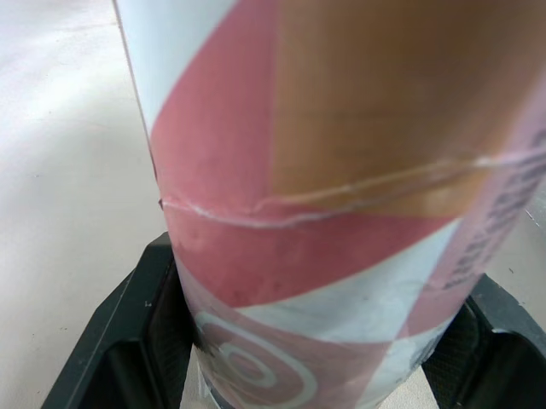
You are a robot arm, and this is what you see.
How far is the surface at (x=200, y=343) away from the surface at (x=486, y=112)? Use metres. roughly 0.066 metres
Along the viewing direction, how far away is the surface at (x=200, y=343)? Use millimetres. 71 millimetres or so.
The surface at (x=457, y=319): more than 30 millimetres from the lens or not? yes
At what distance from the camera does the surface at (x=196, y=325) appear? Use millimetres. Approximately 68 millimetres.
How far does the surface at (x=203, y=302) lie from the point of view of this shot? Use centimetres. About 6.1 centimetres from the camera.
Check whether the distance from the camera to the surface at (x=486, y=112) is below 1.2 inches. no
